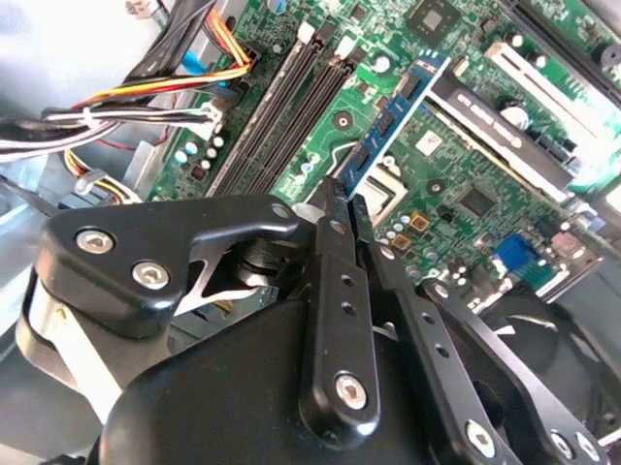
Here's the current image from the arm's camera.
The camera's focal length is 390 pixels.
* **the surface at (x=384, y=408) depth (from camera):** 72 millimetres
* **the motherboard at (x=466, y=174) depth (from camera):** 248 millimetres
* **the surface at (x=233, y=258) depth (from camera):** 117 millimetres
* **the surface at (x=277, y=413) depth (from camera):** 64 millimetres
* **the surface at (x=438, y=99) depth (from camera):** 159 millimetres
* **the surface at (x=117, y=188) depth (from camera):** 251 millimetres
